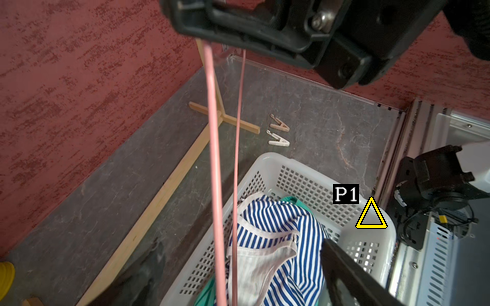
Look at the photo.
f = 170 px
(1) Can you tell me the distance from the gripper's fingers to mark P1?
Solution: 30.8cm
